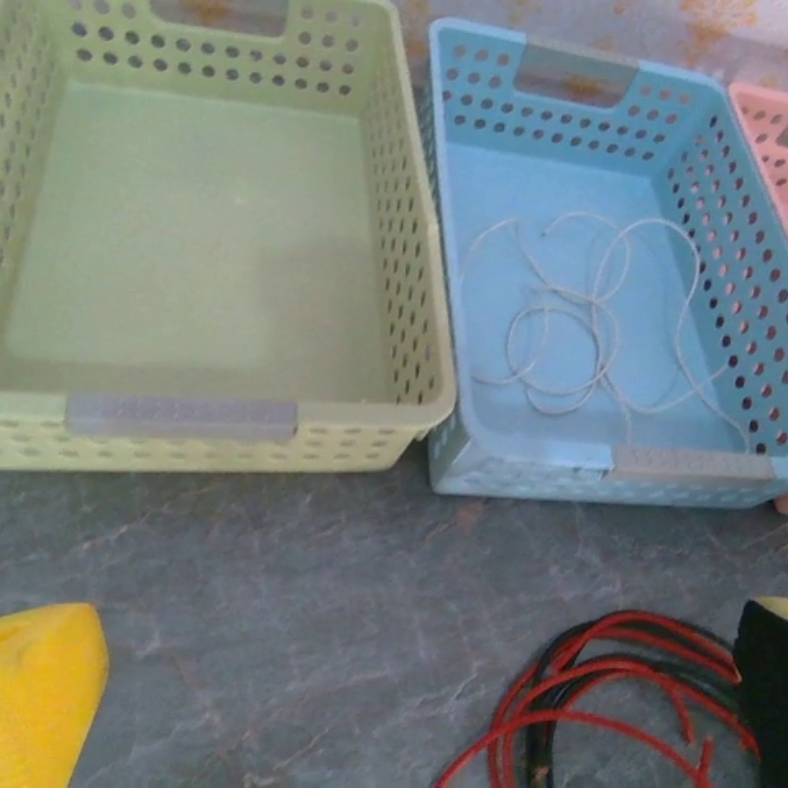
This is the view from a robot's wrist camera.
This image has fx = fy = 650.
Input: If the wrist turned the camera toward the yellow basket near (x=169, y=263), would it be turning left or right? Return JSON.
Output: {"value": "left"}
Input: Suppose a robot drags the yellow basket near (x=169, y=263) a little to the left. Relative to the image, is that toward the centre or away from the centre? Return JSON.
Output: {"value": "away from the centre"}
